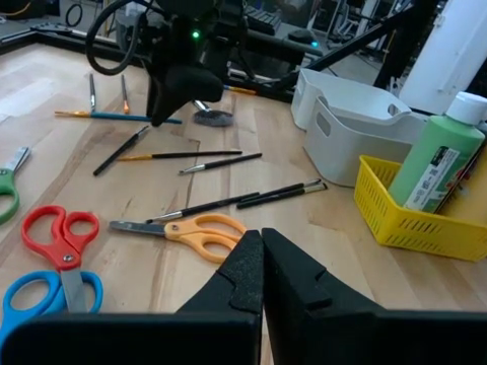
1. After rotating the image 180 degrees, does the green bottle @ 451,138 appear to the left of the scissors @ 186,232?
yes
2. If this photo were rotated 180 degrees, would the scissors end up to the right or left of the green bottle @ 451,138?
right
